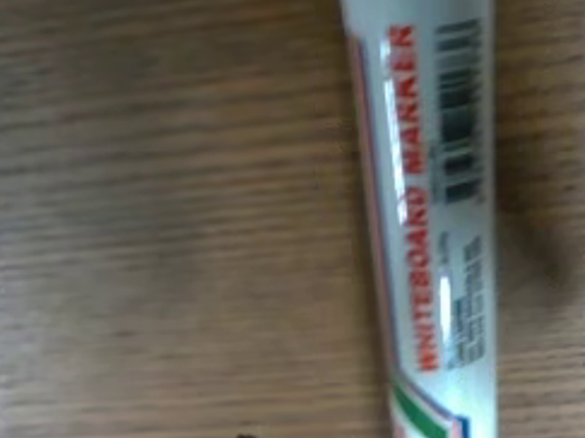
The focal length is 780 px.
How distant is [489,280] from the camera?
0.315 feet

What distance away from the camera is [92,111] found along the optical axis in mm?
110

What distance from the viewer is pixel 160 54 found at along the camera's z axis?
10.4 cm

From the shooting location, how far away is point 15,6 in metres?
0.105

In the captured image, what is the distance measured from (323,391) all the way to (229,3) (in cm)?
6.1

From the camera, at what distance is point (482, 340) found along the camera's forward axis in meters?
0.099

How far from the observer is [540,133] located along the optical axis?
0.096 m

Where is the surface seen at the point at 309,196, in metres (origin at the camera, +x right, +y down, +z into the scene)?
(0.003, -0.003, 0.109)

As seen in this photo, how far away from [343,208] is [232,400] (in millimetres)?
41

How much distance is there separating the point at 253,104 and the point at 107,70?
0.019 m

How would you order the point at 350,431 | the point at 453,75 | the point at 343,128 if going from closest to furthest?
the point at 453,75, the point at 343,128, the point at 350,431

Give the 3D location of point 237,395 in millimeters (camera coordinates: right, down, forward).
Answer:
(-8, 28, 130)

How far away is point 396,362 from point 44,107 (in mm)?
57

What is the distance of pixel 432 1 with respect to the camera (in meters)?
0.077

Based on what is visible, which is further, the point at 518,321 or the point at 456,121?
the point at 518,321

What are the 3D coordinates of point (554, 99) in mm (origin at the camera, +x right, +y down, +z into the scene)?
(33, -15, 94)

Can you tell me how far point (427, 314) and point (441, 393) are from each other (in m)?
0.013

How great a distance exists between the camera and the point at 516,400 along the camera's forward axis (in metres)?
0.118

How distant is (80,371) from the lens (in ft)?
0.439

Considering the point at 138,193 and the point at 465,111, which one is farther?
the point at 138,193

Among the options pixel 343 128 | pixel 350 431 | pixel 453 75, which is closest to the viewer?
pixel 453 75

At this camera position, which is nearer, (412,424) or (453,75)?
(453,75)
